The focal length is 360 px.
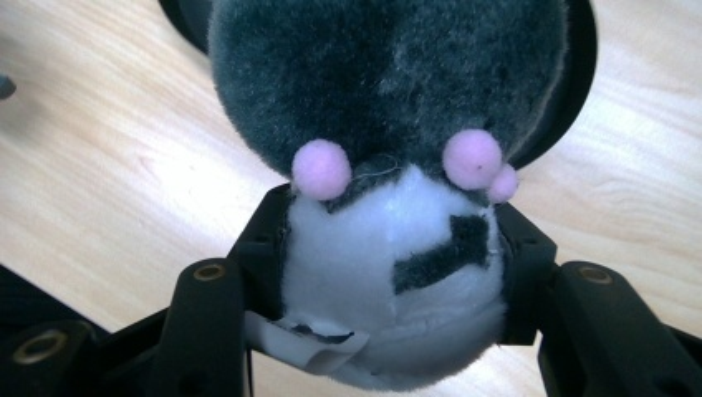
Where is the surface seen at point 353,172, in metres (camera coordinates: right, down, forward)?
(0.001, -0.005, 0.069)

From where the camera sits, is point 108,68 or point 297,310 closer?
point 297,310

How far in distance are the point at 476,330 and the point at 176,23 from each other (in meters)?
0.267

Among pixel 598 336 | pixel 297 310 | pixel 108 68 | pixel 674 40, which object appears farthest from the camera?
pixel 108 68

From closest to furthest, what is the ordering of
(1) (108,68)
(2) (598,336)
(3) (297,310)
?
(2) (598,336) < (3) (297,310) < (1) (108,68)

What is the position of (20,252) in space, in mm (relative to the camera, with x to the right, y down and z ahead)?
(-272, 45, 295)

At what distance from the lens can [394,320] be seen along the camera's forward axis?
0.070 metres

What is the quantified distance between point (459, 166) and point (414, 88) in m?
0.016

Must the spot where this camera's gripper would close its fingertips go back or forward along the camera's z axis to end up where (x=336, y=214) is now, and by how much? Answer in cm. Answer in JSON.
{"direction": "back", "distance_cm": 4.1}

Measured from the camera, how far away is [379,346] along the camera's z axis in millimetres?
72

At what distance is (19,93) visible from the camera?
0.932 ft

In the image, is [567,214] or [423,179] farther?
[567,214]

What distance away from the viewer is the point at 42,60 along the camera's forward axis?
11.00 inches

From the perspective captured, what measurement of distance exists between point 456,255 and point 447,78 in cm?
3.3

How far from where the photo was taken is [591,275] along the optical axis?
71mm

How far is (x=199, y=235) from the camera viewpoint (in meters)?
0.275

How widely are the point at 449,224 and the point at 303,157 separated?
0.031 m

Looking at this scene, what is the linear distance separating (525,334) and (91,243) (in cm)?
32.2

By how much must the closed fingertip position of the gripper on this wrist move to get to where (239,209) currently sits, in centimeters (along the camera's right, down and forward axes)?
(-9.2, 0.2, 15.7)

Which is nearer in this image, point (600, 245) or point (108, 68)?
point (600, 245)

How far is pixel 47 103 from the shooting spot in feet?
0.925

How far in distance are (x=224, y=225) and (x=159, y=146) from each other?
7.9 cm

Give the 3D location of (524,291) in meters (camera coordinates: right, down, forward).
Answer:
(0.038, 0.020, 0.078)

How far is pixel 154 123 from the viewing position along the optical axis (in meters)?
0.272

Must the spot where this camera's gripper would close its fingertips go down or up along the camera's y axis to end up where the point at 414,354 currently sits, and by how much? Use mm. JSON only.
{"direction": "down", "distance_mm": 25}

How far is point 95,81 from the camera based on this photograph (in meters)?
0.276

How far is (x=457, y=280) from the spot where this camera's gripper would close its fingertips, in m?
0.044
